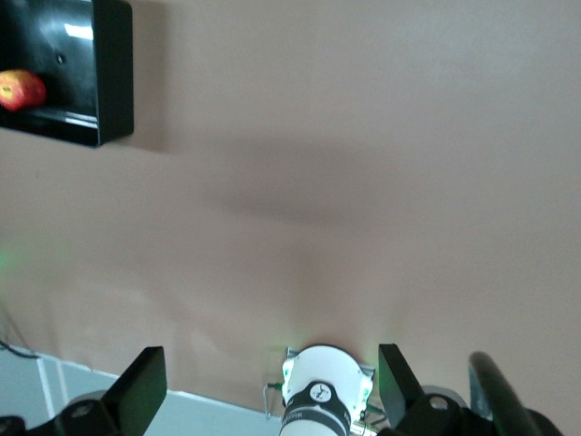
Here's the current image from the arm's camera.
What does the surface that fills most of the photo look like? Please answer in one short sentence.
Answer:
It is a plain, mostly bare surface of a beige or light brown colour.
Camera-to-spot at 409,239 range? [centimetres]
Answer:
about 62.1 cm
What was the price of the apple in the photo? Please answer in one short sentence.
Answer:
The price of the apple cannot be determined from the photo.
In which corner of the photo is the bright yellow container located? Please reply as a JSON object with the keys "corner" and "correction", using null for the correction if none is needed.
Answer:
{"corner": "upper left", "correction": "The container is black, not bright yellow."}
